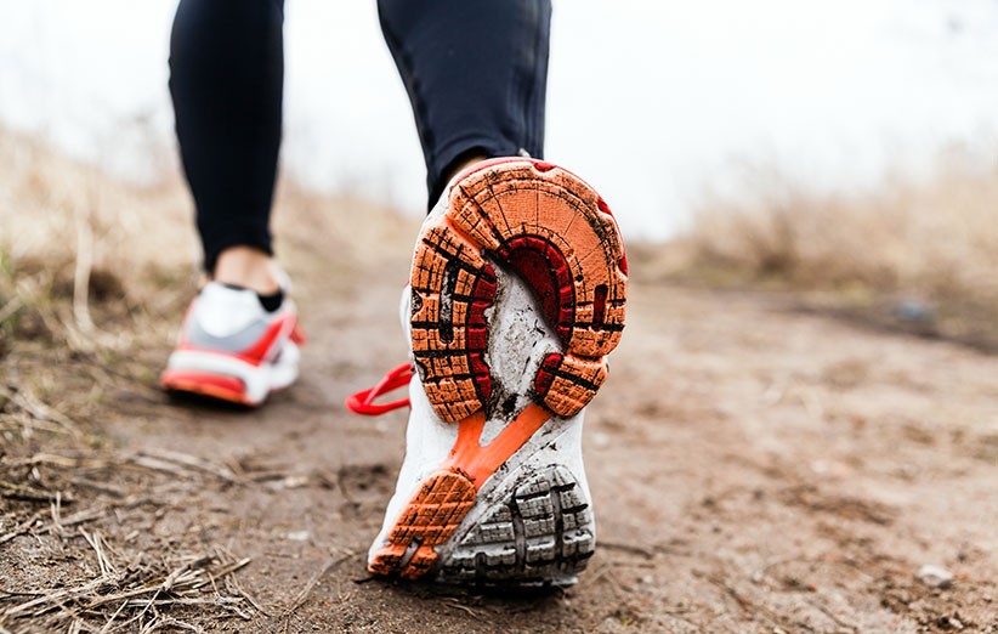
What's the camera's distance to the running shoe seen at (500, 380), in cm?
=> 46.3
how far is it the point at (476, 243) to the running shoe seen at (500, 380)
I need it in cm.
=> 6.8
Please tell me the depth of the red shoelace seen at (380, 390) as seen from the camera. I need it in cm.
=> 52.1
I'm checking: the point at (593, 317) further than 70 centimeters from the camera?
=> No.
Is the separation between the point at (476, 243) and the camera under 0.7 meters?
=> Yes.
